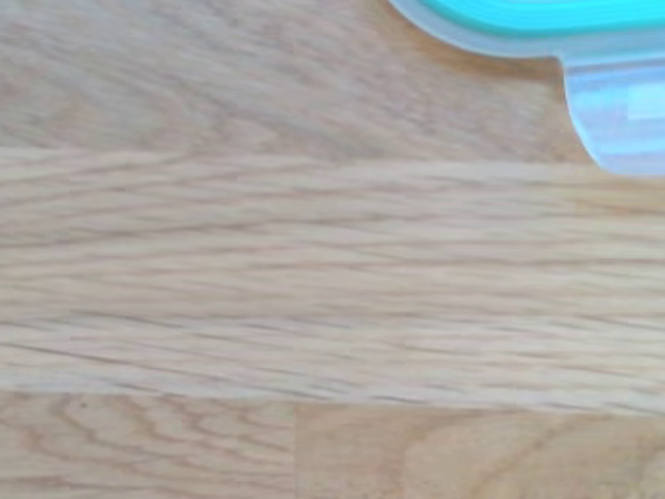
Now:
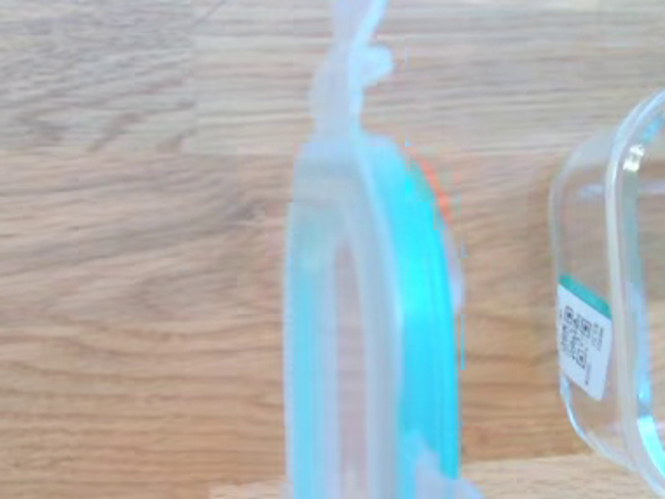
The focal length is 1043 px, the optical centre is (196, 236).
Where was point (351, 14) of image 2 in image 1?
out of view
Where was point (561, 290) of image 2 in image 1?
out of view
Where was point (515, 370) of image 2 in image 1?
out of view
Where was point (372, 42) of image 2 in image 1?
out of view
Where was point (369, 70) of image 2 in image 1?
out of view
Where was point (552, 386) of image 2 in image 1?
out of view
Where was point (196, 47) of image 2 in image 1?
out of view
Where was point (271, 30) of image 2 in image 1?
out of view
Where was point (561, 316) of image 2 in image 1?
out of view
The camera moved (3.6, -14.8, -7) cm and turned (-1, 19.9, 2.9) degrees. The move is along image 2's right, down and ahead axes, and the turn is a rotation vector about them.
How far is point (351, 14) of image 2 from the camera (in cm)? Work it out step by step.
In image 1: out of view, so can't triangulate
Estimated depth ≈ 33.6 cm
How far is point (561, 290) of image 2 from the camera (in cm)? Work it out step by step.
In image 1: out of view, so can't triangulate
Estimated depth ≈ 34.6 cm
